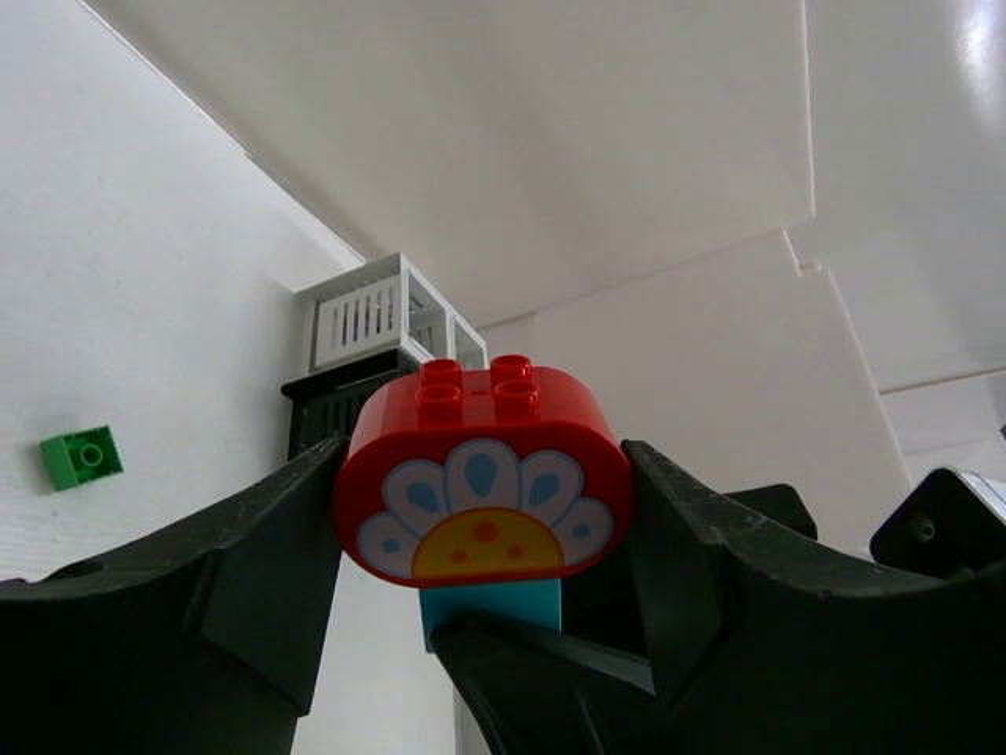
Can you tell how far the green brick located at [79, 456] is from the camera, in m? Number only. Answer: 0.363
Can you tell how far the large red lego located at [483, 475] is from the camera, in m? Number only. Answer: 0.122
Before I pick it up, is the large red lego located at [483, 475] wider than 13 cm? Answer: No.
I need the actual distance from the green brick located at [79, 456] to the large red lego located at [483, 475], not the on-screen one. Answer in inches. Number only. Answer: 13.7
